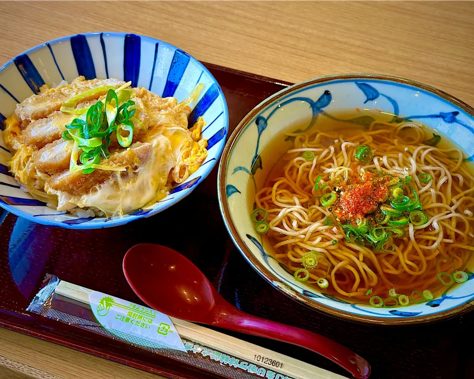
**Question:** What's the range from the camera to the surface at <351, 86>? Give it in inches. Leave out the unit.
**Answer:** 14.8

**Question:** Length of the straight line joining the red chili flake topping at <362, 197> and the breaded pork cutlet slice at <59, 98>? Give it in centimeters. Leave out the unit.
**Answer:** 23.5

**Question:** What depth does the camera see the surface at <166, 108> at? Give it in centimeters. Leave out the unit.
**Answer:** 40.2

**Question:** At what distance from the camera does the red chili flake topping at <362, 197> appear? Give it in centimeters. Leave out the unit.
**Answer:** 35.1

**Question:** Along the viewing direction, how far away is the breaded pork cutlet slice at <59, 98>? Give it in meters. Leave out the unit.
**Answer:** 0.398

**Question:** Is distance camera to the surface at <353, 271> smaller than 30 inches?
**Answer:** Yes

